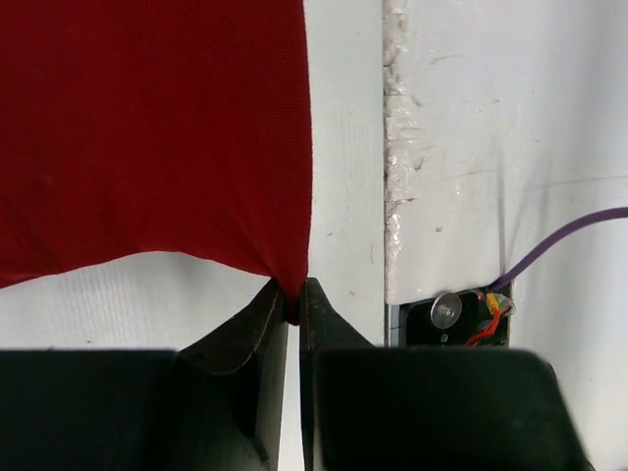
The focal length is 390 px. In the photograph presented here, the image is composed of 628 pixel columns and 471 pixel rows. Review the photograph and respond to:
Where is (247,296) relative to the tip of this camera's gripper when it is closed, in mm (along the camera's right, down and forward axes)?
(-34, 19, 98)

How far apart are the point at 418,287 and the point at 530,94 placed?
0.17 meters

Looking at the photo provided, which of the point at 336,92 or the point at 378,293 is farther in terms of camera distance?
the point at 378,293

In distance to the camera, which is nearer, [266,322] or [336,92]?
[266,322]

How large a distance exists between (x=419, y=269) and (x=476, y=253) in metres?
0.06

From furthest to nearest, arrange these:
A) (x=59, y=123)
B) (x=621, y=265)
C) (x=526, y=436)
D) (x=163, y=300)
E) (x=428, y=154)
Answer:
(x=621, y=265) → (x=428, y=154) → (x=163, y=300) → (x=59, y=123) → (x=526, y=436)

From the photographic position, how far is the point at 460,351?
0.118 feet

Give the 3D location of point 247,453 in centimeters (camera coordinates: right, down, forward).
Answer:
(-1.3, 4.4, 7.9)

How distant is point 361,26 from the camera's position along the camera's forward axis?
23.4cm

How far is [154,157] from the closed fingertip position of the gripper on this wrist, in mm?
103

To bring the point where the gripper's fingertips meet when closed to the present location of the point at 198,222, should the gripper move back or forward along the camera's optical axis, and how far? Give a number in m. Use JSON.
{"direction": "forward", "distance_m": 0.052}

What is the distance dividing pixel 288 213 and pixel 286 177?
0.041 feet

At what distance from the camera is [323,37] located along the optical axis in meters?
0.23

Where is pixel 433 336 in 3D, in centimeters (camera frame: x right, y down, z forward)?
(10.1, 7.7, 31.2)

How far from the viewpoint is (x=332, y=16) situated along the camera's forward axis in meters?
0.23

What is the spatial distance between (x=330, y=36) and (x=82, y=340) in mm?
229

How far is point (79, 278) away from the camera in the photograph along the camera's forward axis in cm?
21.0

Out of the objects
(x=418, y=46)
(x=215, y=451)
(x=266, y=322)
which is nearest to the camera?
(x=215, y=451)

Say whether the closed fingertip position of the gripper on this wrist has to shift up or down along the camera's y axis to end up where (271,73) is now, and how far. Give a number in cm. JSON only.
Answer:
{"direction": "up", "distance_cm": 7.1}

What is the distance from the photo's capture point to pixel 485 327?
0.992 feet

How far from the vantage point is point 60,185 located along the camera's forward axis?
193 mm

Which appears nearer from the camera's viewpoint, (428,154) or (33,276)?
(33,276)

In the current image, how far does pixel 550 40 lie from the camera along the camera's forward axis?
11.25 inches

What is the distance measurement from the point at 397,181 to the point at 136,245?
17.2 cm

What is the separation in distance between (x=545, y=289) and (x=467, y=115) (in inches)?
7.26

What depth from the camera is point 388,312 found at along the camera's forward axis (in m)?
0.29

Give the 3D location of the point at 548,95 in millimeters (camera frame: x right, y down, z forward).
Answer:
(187, -114, 297)
